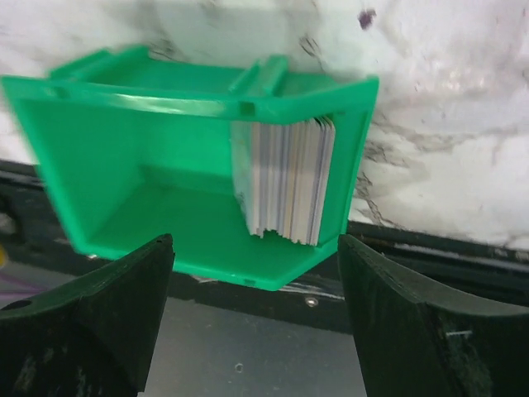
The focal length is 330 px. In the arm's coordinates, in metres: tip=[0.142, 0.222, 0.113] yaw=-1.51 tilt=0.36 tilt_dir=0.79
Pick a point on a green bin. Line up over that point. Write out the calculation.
Green bin: at (127, 128)
Going straight down, the gripper lands at: (278, 186)
Error right in the image: about -0.123 m
Error up in the image: about 0.011 m
Image right, in the arm's axes = (cos(yaw), sin(yaw)) = (cos(-1.51), sin(-1.51)) = (0.061, -0.998)
Image up, in the arm's axes = (-sin(yaw), cos(yaw)) = (0.998, 0.061)
Move = error right * image right + error up * image up = -0.123 * (0.061, -0.998) + 0.011 * (0.998, 0.061) = (0.003, 0.123) m
Goal = tip + move = (0.142, 0.222) + (0.003, 0.123) = (0.145, 0.345) m
Length of the move = sqrt(0.003^2 + 0.123^2) = 0.123 m
Lined up to begin with (within 0.02 m)? 0.123 >= 0.02, so no
